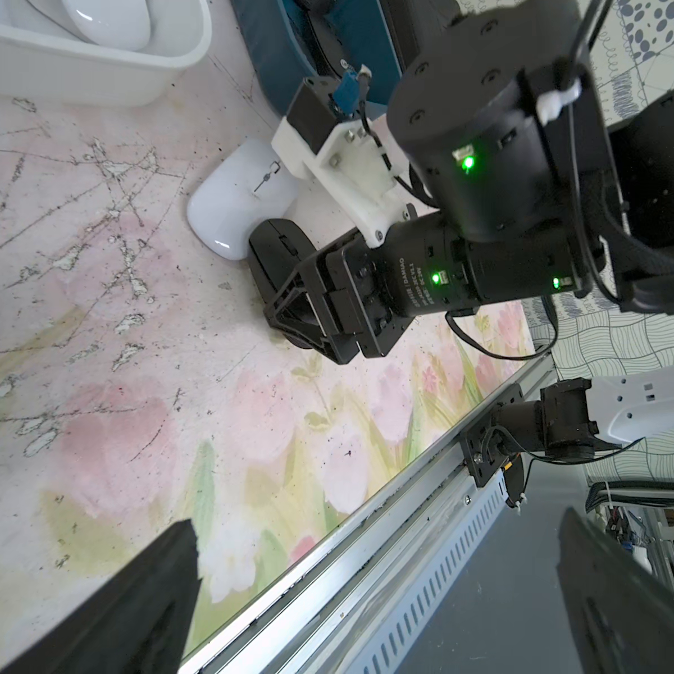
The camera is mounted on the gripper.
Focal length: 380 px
Q1. Advance the TCP 7.2 inches along its approach direction: would it remain short of the glossy white oval computer mouse?
A1. Yes

Q2. For the hand to aim right at the glossy white oval computer mouse, up or down according to its camera? Reply in plain English.
A2. Move the hand up.

Q3. In the photo, does the glossy white oval computer mouse appear to the left of the hand?
A3. Yes

